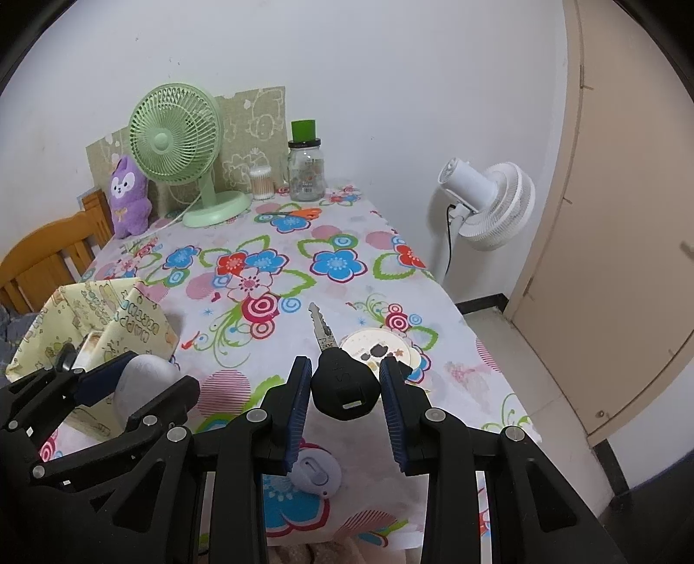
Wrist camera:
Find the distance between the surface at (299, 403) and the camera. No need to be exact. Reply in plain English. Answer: The surface at (299, 403) lies at roughly 9 centimetres from the camera.
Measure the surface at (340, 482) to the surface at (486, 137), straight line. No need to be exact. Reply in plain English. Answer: As the crow flies, the surface at (340, 482) to the surface at (486, 137) is 97 centimetres.
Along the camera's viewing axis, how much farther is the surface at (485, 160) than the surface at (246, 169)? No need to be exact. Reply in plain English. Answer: Measured from the camera, the surface at (485, 160) sits behind the surface at (246, 169) by 13 centimetres.
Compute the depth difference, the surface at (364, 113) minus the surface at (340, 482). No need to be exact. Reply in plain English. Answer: The depth of the surface at (364, 113) exceeds that of the surface at (340, 482) by 42 centimetres.
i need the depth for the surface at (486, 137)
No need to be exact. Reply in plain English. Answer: The image puts the surface at (486, 137) at a depth of 68 centimetres.
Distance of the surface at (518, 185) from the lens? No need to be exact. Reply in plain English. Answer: The estimated depth of the surface at (518, 185) from the camera is 53 centimetres.
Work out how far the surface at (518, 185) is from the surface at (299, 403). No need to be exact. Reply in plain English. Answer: The actual distance between the surface at (518, 185) and the surface at (299, 403) is close to 71 centimetres.
